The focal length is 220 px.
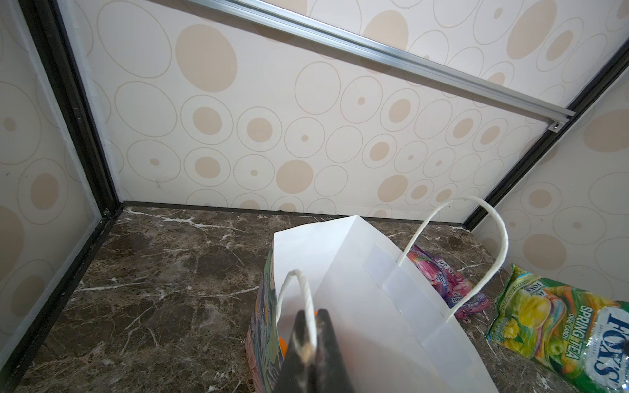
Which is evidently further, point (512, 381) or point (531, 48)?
point (531, 48)

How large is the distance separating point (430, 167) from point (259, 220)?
21.79 inches

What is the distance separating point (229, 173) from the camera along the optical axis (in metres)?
0.564

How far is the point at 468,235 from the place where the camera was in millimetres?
821

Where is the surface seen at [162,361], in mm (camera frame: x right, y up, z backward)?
(-223, -230, -327)

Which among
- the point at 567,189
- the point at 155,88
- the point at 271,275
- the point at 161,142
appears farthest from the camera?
the point at 567,189

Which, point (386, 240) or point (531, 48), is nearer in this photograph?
point (386, 240)

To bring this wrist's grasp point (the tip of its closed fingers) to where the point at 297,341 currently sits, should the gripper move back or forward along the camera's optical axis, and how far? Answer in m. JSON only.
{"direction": "back", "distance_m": 0.018}

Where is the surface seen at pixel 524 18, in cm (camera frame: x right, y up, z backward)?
(46.5, 36.4, -47.6)

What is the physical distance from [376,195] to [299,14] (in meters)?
0.511

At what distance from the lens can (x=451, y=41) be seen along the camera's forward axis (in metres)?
0.476

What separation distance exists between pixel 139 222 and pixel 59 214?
120mm

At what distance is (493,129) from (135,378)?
0.963 metres

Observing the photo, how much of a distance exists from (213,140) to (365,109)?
368 millimetres

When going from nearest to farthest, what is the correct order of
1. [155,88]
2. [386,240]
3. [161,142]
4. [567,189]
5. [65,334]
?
[386,240] → [65,334] → [155,88] → [161,142] → [567,189]

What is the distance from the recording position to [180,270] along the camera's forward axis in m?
0.433

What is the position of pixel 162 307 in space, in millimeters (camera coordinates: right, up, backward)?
(-259, -179, -379)

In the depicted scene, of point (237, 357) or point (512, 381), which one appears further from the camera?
point (512, 381)

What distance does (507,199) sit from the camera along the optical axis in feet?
2.627

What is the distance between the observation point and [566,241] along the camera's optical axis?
2.134ft

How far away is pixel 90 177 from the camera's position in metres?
0.459

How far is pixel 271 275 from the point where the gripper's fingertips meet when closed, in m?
0.095

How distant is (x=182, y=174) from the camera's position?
538mm

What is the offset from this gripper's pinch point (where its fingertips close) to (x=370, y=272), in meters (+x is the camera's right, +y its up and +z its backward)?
(0.072, -0.035, -0.169)

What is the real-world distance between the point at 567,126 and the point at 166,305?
113.7 cm

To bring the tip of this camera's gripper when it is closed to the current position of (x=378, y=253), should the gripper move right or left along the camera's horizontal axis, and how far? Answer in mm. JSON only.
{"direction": "right", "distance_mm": 79}

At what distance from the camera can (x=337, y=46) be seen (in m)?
0.411
